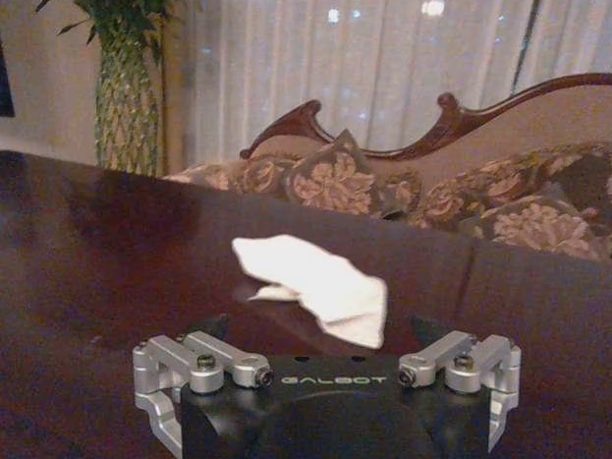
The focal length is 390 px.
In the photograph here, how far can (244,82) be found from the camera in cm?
244.6

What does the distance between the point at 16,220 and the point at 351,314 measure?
1.164 ft

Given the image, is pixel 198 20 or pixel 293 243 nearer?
pixel 293 243

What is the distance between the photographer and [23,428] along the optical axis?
0.162 metres

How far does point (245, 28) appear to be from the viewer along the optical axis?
7.696 ft

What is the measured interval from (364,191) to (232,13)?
166.1 cm

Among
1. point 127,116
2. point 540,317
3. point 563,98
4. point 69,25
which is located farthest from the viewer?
point 69,25

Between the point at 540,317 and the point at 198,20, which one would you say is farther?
the point at 198,20

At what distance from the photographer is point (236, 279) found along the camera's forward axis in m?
0.300

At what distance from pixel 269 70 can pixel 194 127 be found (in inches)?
26.66

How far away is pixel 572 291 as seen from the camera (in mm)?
324

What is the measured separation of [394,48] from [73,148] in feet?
7.117

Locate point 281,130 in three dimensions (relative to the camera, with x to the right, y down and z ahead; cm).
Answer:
(-11.5, -46.6, 181.0)

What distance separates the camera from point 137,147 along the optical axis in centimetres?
204.9

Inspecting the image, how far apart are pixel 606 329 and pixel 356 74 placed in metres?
2.156

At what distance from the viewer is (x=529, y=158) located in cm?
129.4

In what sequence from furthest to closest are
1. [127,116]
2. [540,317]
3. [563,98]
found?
[127,116]
[563,98]
[540,317]

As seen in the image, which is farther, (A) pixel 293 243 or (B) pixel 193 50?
(B) pixel 193 50

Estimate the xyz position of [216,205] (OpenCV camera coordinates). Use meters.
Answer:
(-0.108, -0.029, 0.466)

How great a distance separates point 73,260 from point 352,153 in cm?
123.6

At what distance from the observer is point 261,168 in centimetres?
158.8

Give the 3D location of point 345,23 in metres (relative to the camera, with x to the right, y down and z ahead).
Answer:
(0.218, -1.149, 2.141)

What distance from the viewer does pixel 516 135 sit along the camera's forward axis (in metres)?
1.445
